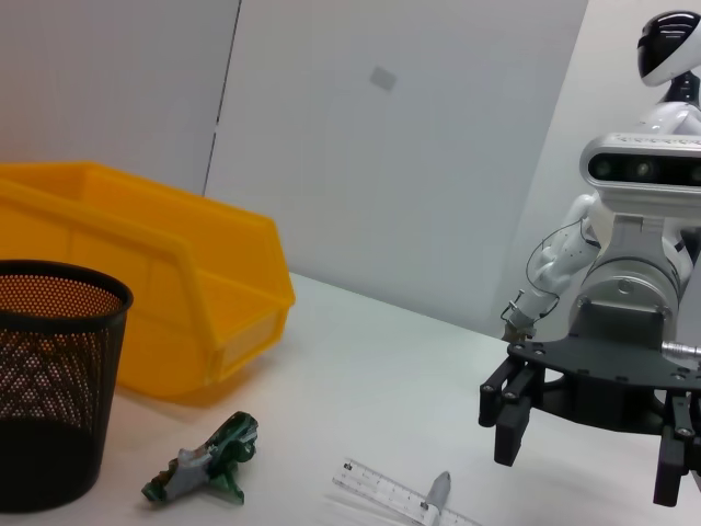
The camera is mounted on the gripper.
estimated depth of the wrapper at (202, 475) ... 37.7 centimetres
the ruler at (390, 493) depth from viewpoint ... 42.3 centimetres
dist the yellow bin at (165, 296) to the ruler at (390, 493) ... 19.5 centimetres
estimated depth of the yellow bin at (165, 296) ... 44.8 centimetres
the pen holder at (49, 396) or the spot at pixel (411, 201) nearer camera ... the pen holder at (49, 396)
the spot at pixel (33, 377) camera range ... 31.5 centimetres
